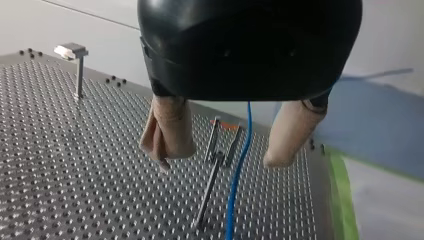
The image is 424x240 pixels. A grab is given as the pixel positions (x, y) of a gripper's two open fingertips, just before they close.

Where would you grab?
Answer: [[196, 140], [223, 150]]

